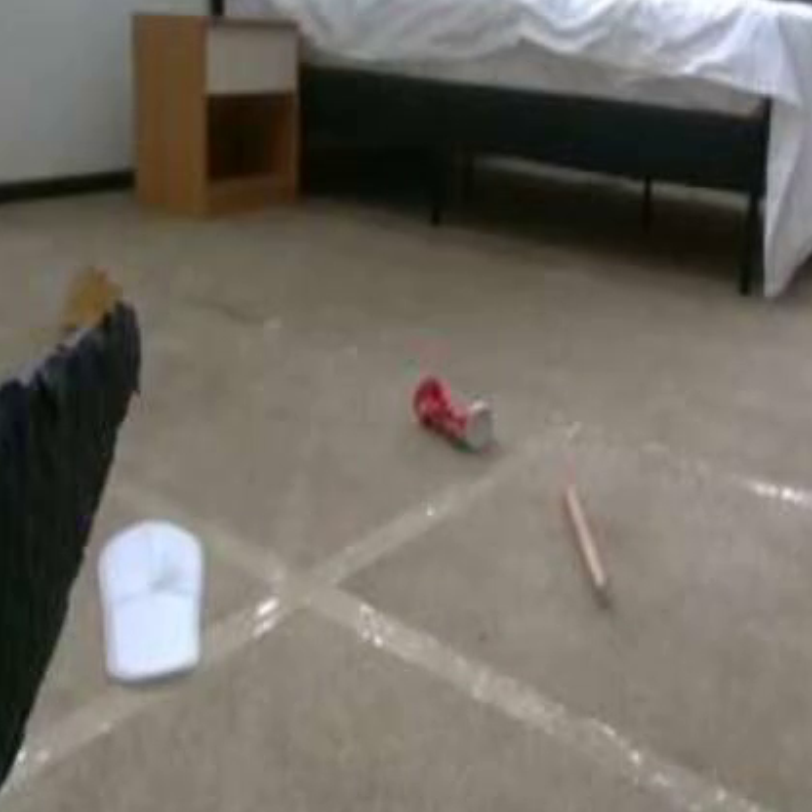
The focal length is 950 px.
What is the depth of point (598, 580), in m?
1.064
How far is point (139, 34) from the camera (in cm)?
281.3
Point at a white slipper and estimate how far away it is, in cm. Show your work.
Position in the image: (149, 565)
Endpoints: (102, 601), (200, 601)
Apparent size = 200 - 102 = 98 px
True size ≈ 9.9 cm
Depth = focal length × true size / apparent size = 950 × 9.9 / 98 = 96.0 cm
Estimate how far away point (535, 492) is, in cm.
127.3
